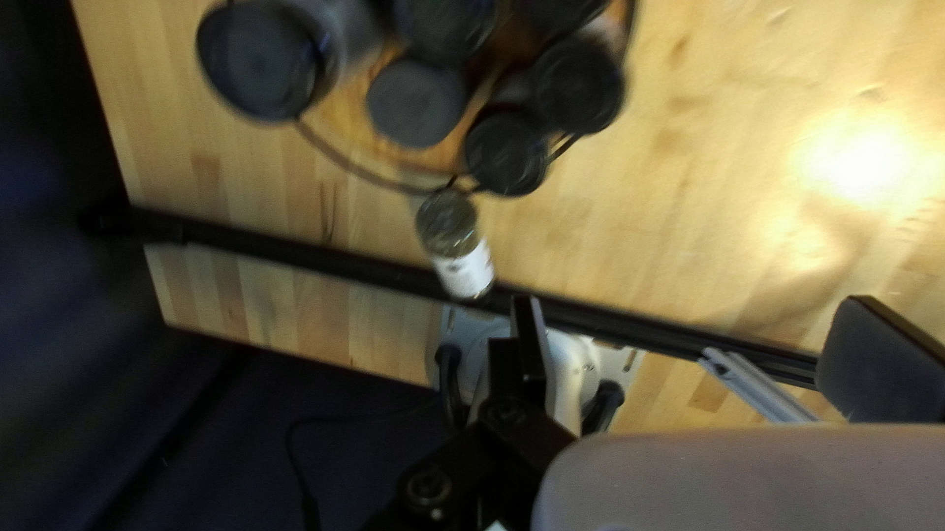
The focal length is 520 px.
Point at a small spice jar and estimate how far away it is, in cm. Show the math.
Position in the image: (467, 271)
Endpoints: (428, 254), (481, 237)
Span in the image = √((481 − 428)² + (254 − 237)²) = 56 px
True span ≈ 3.9 cm
Distance from the camera = focal length × true span ÷ span in the image = 520 × 3.9 ÷ 56 = 36.2 cm
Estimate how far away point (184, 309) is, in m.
0.559
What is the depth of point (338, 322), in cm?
52.3
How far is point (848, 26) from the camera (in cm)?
30.3
